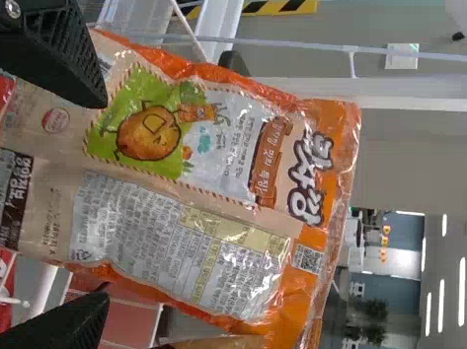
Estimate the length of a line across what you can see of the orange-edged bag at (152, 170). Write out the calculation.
Actual size ≈ 19.5 cm
Edges: (9, 113), (337, 244)
Apparent size = sqrt((337 - 9)^2 + (244 - 113)^2) = 353 px
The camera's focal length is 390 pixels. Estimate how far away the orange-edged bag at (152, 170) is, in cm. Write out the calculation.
Depth = focal length * actual size / apparent size = 390 * 19.5 / 353 = 21.5 cm
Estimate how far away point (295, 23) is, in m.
1.73
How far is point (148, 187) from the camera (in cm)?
20.5
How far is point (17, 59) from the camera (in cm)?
12.2
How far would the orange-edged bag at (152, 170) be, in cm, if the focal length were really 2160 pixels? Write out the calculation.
Depth = focal length * actual size / apparent size = 2160 * 19.5 / 353 = 119.3 cm
